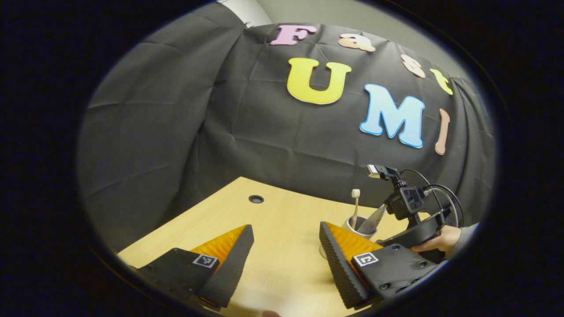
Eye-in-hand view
Where along the depth axis is the point at column 171, row 121, counting from the camera in cm? A rough figure will do. Tell me briefly.
Roughly 61 centimetres from the viewpoint.
Find the depth of the point at column 275, row 89. Use cm. A rough figure will do. Answer in a sentence.
I'd estimate 73 centimetres.
Would you say the point at column 338, row 85 or the point at column 230, row 248 is farther from the camera? Tell me briefly.
The point at column 338, row 85, I'd say.
